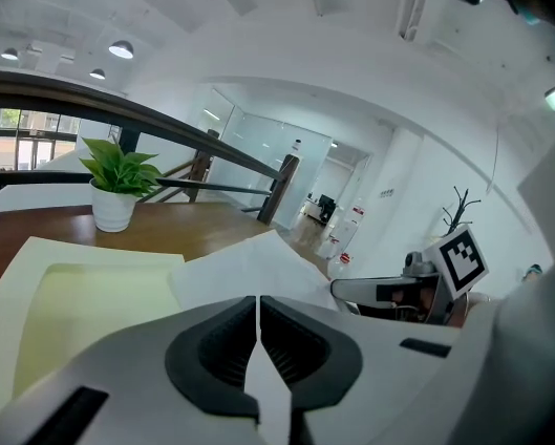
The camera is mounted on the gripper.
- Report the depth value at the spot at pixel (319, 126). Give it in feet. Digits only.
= 10.4
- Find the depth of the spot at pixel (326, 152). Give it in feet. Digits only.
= 11.0
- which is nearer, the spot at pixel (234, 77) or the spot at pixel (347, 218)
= spot at pixel (234, 77)
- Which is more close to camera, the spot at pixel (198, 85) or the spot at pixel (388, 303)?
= spot at pixel (388, 303)
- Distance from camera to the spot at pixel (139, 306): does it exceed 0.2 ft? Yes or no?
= Yes
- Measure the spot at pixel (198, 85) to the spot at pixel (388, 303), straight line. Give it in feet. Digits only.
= 12.7
